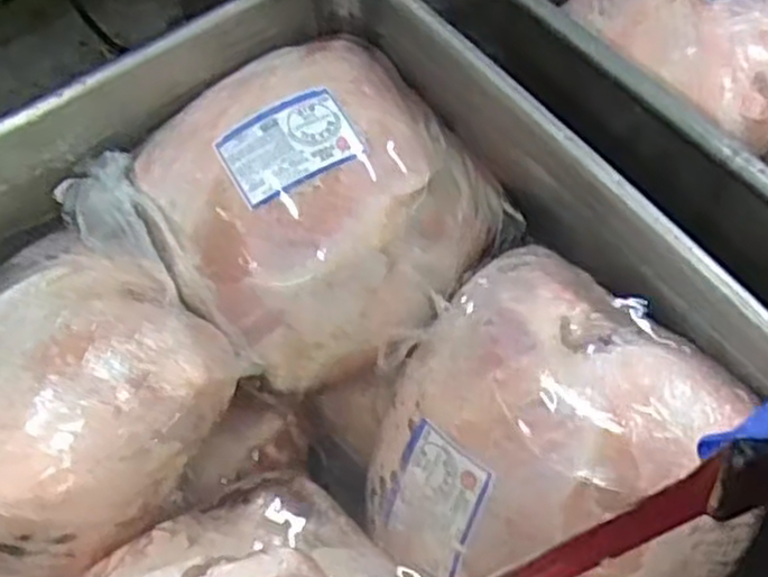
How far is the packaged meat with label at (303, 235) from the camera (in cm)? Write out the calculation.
Endpoints: (206, 90), (417, 328)
Real span ≈ 27.4 cm
Span in the image = √((417 - 206)² + (328 - 90)²) = 318 px
Focal length ≈ 850 px
Depth = focal length × real span / span in the image = 850 × 27.4 / 318 = 73.2 cm
